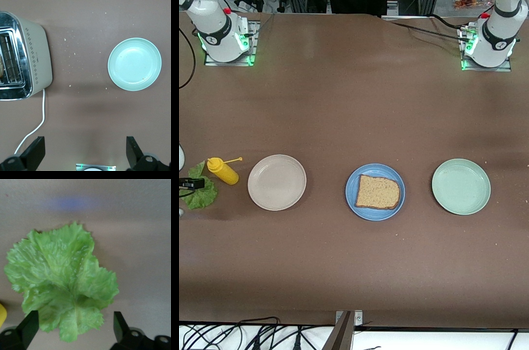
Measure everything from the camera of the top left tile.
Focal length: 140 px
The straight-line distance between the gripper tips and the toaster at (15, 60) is 13.3 inches.
